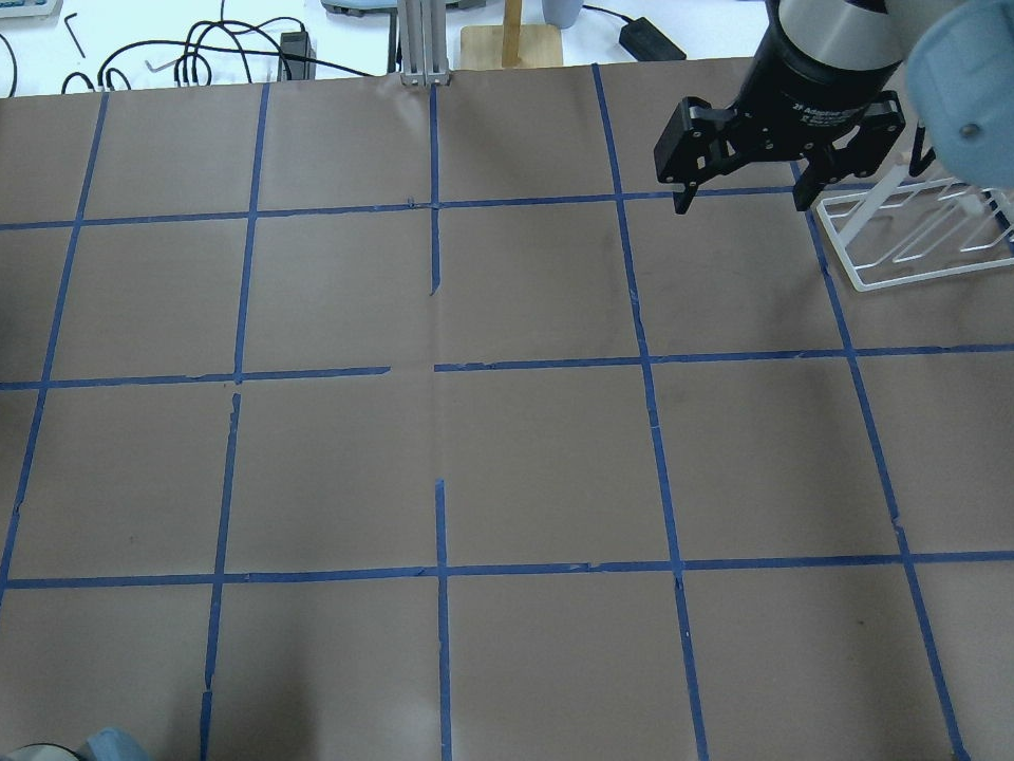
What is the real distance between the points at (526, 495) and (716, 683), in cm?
26.0
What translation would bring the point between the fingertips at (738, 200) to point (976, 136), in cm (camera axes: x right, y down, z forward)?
-4.2, 5.0, -30.1
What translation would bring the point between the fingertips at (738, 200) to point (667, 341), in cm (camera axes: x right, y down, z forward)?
4.6, 9.4, 30.6
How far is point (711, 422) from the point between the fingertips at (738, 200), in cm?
33.4
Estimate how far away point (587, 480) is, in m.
0.817
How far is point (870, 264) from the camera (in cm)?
90.6
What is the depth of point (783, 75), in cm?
42.1
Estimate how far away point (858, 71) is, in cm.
40.2
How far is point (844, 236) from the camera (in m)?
0.903
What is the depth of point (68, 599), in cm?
79.7
